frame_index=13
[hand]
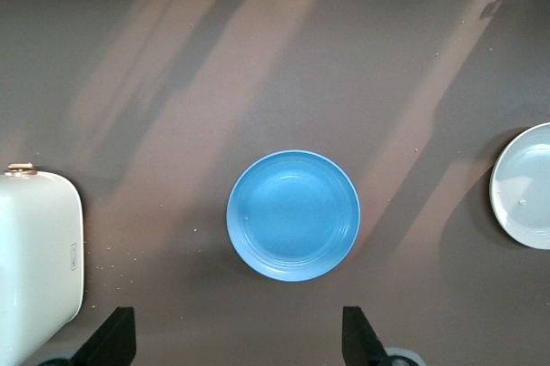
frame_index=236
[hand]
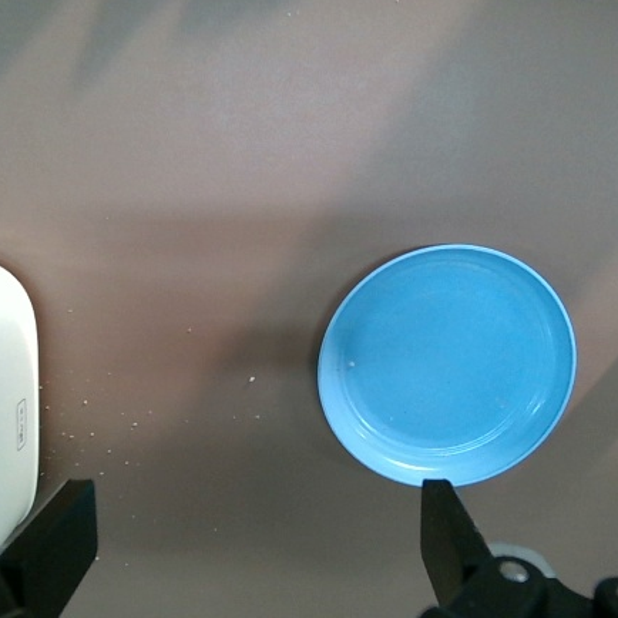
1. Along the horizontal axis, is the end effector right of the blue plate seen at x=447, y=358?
no
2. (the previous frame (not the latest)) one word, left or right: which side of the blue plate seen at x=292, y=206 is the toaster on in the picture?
left
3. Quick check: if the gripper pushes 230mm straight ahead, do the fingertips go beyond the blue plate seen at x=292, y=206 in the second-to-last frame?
no
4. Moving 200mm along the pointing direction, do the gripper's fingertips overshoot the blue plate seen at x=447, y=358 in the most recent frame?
no
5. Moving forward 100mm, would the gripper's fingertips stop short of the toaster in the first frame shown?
yes
